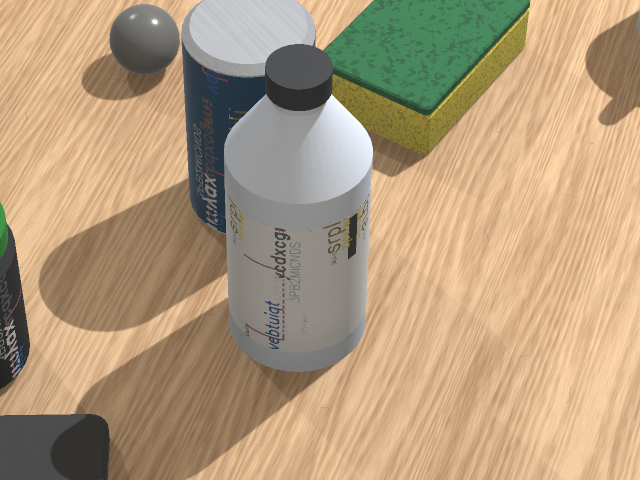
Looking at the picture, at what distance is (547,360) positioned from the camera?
96.7cm

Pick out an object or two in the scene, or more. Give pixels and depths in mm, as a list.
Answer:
- ball (144,39): 1078 mm

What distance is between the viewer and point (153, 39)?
1.08m

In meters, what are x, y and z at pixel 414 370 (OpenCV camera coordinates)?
(0.047, 0.065, 0.961)

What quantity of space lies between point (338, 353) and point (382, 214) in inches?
4.12

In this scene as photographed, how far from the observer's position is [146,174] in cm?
105.2

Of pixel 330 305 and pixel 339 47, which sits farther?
pixel 339 47

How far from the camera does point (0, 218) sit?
894 mm

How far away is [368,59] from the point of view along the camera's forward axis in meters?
1.06

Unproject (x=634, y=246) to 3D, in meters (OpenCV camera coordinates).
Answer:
(0.165, 0.003, 1.021)

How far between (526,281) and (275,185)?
18.7cm

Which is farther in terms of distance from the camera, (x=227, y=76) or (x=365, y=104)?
(x=365, y=104)

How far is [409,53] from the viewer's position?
3.503ft

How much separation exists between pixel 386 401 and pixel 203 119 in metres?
0.17

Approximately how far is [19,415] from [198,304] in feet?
0.38

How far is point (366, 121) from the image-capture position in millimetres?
1072

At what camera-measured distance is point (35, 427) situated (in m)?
0.92

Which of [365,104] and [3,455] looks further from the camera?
[365,104]
